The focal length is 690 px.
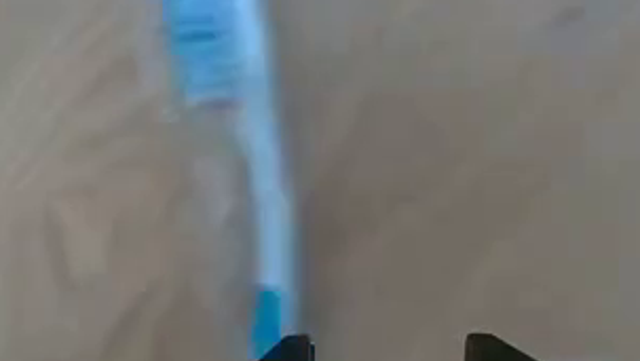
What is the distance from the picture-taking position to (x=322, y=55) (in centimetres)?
13.3

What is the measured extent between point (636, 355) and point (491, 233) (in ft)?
0.12

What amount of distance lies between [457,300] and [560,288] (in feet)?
0.07

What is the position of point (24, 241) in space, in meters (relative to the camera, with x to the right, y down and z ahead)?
(-0.063, 0.013, 0.144)

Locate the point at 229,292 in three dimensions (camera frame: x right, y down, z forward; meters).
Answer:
(-0.019, 0.023, 0.140)

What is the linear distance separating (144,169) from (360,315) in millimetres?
53

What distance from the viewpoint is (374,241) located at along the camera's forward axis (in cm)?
13.5

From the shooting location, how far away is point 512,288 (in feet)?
0.44

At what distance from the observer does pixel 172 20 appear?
0.443 feet

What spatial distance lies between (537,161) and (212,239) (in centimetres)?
6.5

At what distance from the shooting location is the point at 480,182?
13.2 cm

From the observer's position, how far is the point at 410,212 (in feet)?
0.44

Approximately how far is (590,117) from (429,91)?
30mm

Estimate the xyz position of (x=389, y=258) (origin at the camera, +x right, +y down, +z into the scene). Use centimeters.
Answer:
(1.4, 1.6, 13.5)

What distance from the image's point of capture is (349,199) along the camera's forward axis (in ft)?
0.44

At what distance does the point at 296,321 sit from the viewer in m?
0.14

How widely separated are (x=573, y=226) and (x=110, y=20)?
0.322 ft

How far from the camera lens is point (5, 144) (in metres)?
0.14
